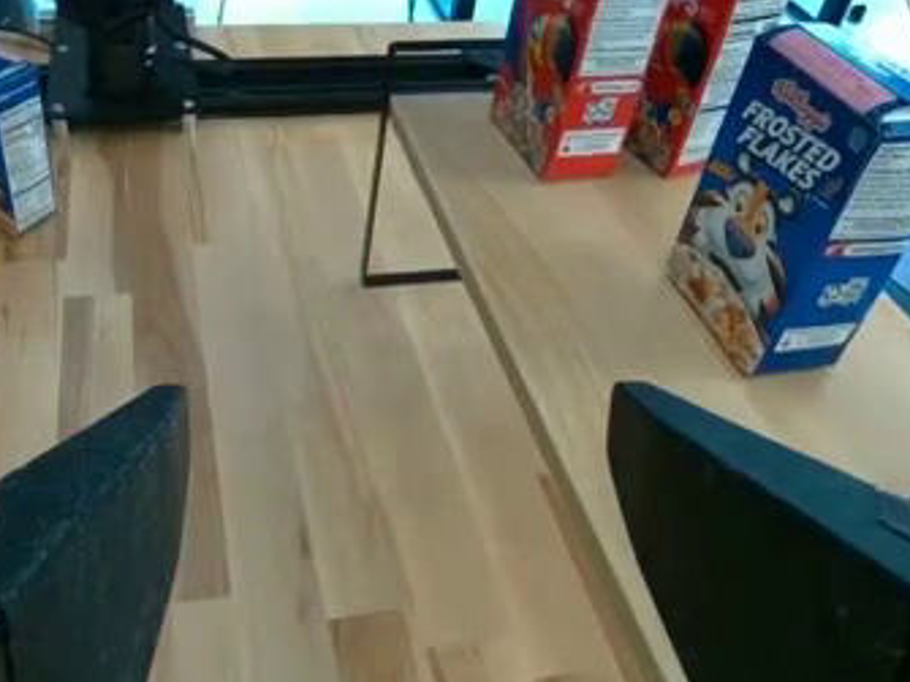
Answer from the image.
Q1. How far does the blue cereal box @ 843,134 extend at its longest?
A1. Around 13 cm.

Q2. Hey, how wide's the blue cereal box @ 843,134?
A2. Around 8 cm.

